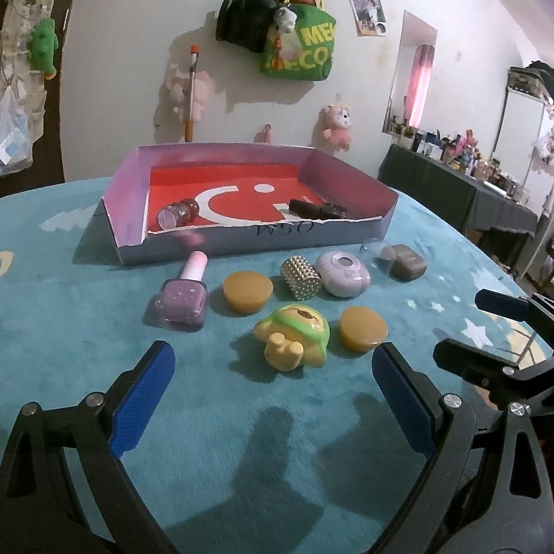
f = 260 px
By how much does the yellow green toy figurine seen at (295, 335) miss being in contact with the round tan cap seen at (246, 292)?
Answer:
2.7 cm
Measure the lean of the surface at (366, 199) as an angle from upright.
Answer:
1 degree
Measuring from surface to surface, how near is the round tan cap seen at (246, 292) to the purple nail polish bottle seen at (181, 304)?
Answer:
1.3 cm
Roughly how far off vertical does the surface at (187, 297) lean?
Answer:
86 degrees
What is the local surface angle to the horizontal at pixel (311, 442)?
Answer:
0 degrees
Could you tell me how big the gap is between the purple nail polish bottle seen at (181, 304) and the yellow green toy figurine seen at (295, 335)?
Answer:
3.7 cm
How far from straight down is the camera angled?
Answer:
52 degrees
